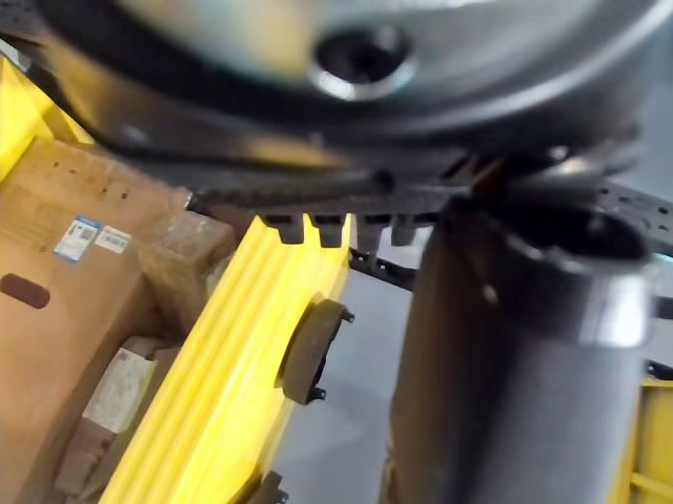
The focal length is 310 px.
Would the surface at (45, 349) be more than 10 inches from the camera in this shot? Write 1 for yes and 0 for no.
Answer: 1
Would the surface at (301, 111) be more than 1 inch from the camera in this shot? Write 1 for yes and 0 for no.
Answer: 1
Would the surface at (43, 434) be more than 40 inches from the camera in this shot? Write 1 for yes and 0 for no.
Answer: 0
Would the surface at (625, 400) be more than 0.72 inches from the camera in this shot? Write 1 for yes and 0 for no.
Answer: 1
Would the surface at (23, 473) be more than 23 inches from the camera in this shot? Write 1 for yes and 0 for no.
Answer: 0
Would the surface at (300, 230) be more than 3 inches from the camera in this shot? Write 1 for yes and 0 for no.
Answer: 1
